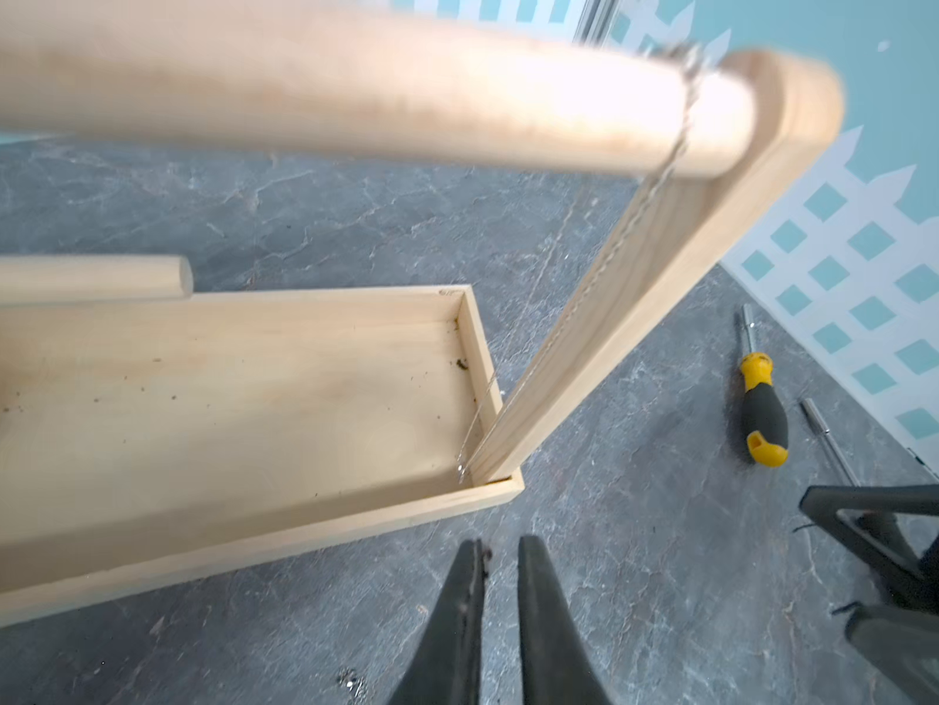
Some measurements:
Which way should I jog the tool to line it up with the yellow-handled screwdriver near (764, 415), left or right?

right

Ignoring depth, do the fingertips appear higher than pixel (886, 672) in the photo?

yes

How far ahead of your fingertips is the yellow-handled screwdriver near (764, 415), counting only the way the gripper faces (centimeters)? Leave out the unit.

21.6

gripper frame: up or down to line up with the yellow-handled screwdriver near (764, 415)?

down

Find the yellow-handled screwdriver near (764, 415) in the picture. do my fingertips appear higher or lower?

lower

